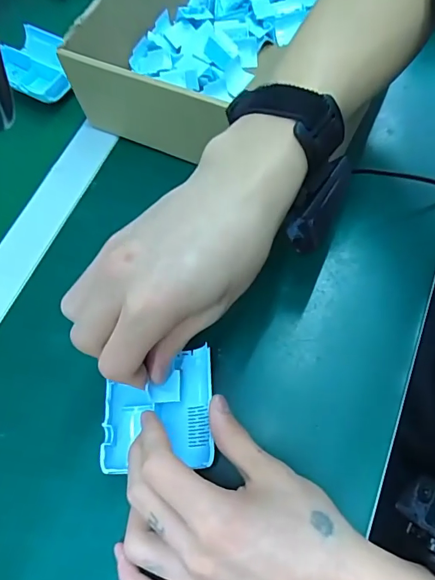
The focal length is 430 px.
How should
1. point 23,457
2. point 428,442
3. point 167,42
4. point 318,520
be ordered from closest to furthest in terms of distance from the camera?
point 318,520 → point 23,457 → point 428,442 → point 167,42

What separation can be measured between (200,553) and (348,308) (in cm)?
19.9

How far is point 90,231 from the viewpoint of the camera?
0.367m

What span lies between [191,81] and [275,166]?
0.217m

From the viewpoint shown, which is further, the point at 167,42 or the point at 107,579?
the point at 167,42

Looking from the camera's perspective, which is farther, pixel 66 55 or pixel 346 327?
pixel 66 55

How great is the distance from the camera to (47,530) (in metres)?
0.268

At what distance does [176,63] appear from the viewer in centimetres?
41.8

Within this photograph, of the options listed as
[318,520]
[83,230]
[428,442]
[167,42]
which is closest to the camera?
[318,520]

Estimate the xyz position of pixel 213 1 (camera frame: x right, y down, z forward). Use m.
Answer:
(-0.001, -0.284, 0.460)

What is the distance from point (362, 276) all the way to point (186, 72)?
238 mm

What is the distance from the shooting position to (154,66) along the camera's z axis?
16.43 inches

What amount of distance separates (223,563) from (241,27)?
0.442 m

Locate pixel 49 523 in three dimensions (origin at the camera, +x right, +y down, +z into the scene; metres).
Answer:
(-0.109, 0.153, 0.270)

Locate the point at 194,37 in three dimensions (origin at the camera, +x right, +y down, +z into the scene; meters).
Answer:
(-0.020, -0.235, 0.432)

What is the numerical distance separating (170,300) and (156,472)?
0.090m

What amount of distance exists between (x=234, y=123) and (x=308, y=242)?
83 millimetres

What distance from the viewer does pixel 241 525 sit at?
19.6cm

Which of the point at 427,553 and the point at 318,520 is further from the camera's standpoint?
the point at 427,553

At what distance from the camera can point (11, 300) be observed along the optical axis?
34.0cm

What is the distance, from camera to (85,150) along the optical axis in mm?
417

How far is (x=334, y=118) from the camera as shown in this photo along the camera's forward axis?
243mm

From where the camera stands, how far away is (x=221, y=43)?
42.5cm
